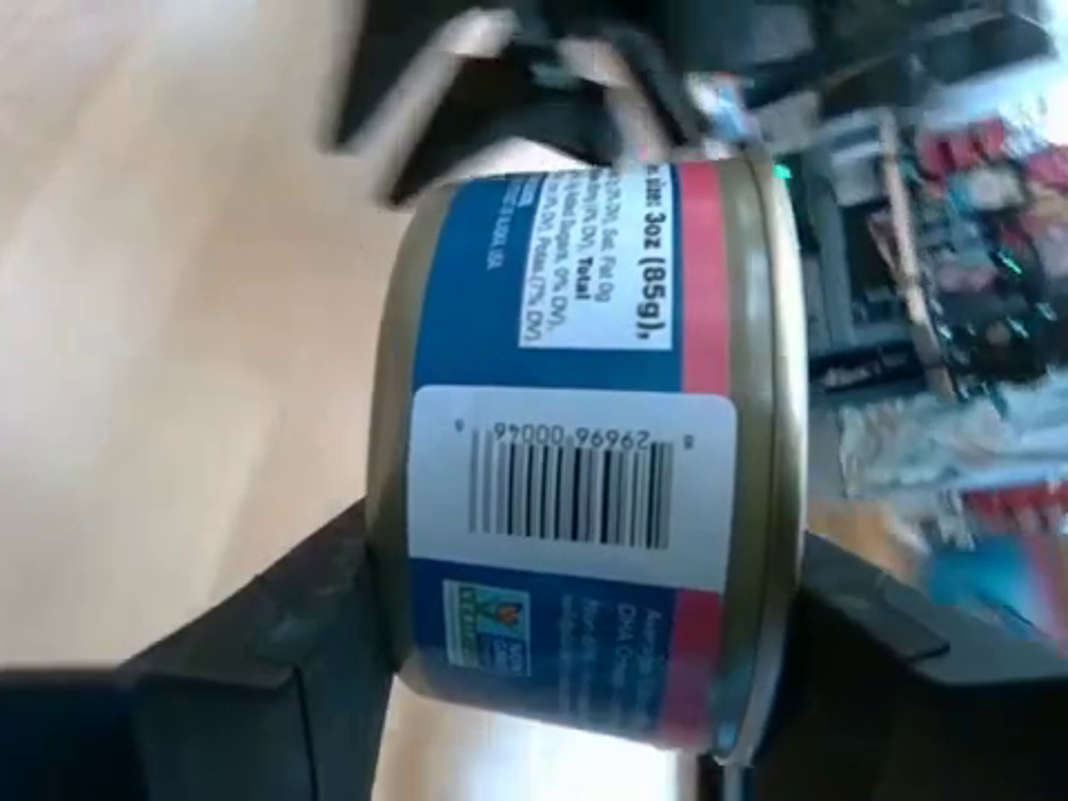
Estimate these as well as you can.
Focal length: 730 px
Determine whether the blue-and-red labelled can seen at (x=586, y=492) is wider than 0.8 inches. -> yes
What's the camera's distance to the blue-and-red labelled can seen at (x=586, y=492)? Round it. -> The depth is 7 centimetres.
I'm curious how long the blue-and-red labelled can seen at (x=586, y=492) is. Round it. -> 7 centimetres.
